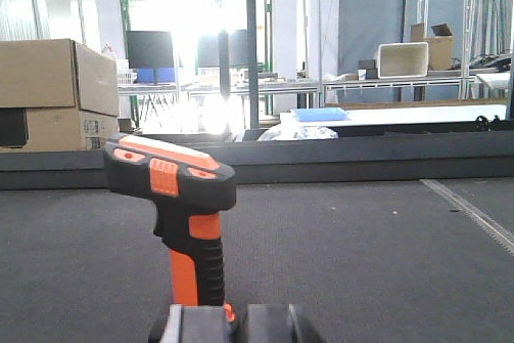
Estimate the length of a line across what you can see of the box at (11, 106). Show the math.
True size ~ 20.4 cm
Edges: (10, 42), (13, 147)
Size in pixels = sqrt((13 - 10)**2 + (147 - 42)**2) = 105 px
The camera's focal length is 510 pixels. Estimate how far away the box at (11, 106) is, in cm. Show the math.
Distance = focal length * true size / size in pixels = 510 * 20.4 / 105 = 99.1 cm
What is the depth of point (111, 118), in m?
1.124
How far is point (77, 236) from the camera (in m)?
0.742
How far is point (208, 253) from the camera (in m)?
0.393
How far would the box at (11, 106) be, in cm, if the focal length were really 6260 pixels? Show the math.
Distance = focal length * true size / size in pixels = 6260 * 20.4 / 105 = 1216.2 cm
